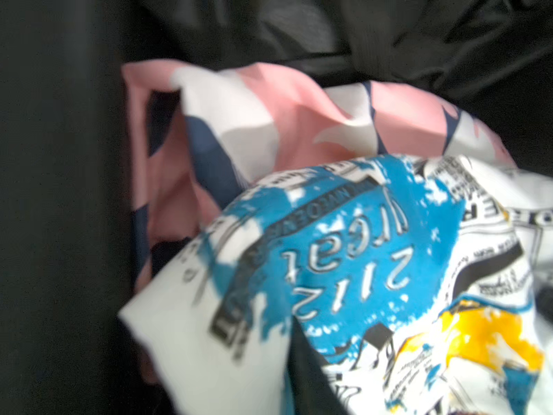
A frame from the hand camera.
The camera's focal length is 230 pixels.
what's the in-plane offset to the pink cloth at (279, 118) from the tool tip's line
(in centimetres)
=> Right by 1.2 cm; up by 6.9 cm
